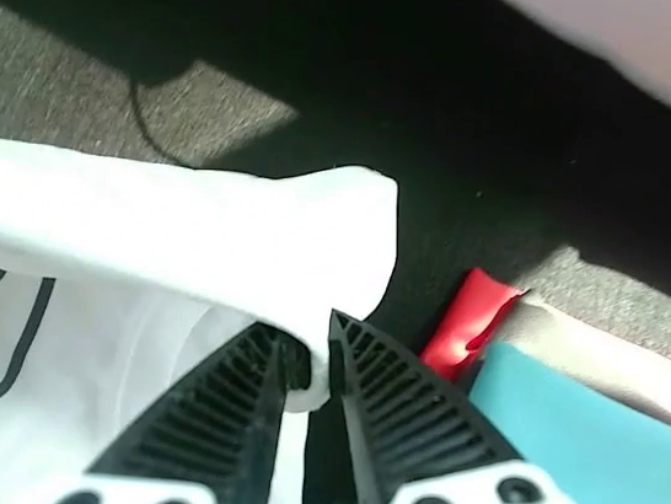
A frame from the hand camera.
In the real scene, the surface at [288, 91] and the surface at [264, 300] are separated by 16.2 centimetres, point to point.
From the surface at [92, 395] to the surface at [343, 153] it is 15.2 centimetres.
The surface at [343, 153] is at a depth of 26.9 centimetres.
